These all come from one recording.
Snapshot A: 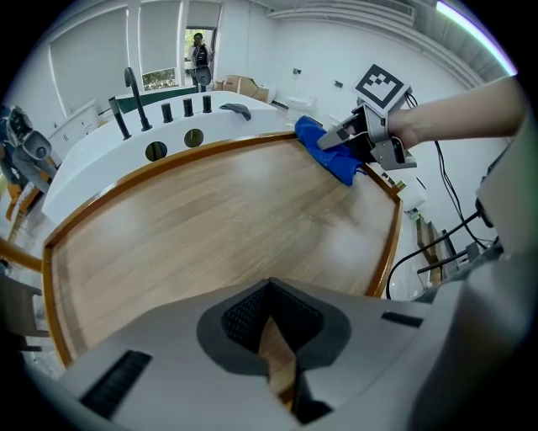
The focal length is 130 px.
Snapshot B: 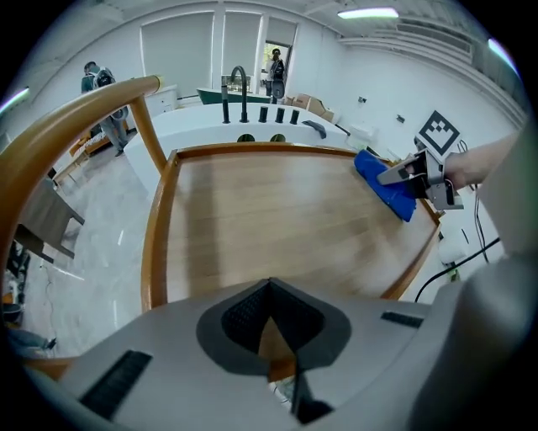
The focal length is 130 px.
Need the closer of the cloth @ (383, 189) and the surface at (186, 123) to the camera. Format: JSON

{"result": "cloth @ (383, 189)"}

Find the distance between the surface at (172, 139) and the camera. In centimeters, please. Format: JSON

{"result_cm": 49.5}

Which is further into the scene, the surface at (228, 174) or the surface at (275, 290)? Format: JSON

{"result": "surface at (228, 174)"}

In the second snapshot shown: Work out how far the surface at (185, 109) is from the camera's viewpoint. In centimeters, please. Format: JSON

{"result_cm": 74.6}

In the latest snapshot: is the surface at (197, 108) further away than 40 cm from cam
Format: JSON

{"result": true}

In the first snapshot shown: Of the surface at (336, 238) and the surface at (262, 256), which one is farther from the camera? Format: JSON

{"result": "surface at (336, 238)"}

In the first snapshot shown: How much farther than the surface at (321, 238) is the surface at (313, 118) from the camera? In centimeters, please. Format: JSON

{"result_cm": 232.3}

